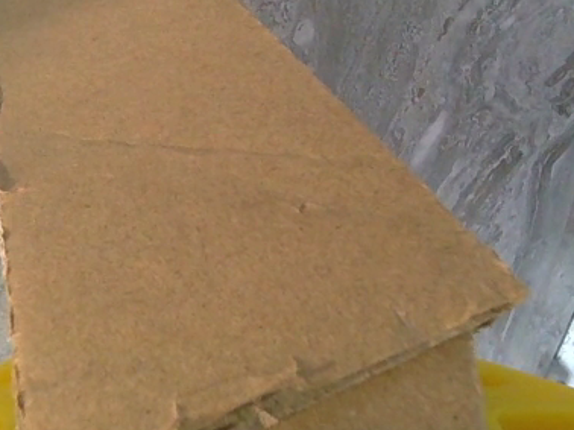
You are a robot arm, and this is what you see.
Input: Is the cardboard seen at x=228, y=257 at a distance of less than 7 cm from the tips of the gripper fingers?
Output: Yes.
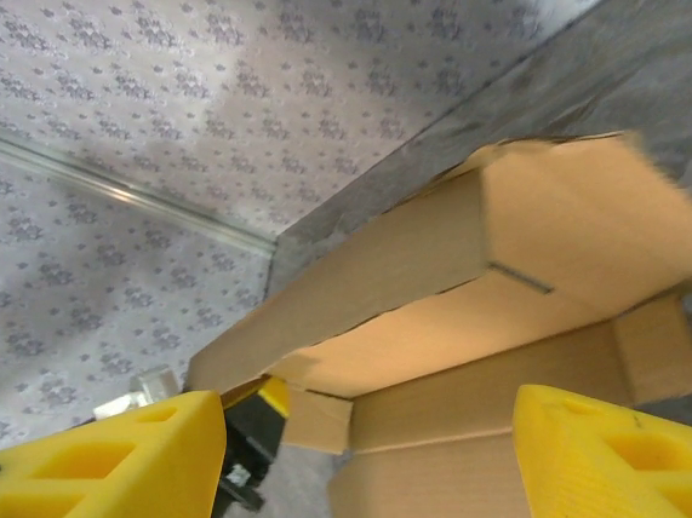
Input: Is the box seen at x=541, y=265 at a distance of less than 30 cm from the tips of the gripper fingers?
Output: Yes.
